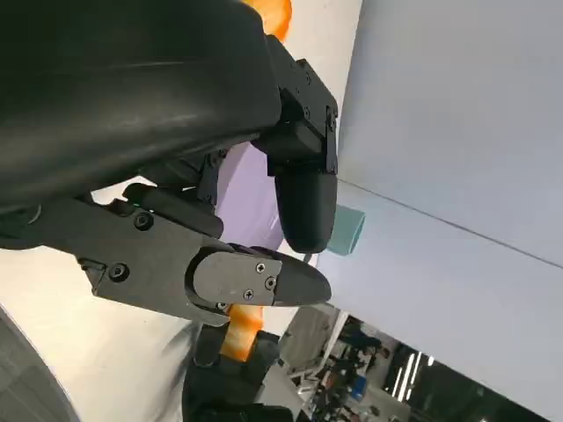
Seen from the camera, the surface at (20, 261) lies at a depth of 17.2 cm.
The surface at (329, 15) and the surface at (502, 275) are 54.4 cm apart.
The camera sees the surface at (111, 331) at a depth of 25.7 cm.
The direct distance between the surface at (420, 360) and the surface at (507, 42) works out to 366.7 cm.
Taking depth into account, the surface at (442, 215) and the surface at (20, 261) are 63.9 cm apart.
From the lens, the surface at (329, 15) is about 42.0 cm away.
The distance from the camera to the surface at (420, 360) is 350.3 cm.
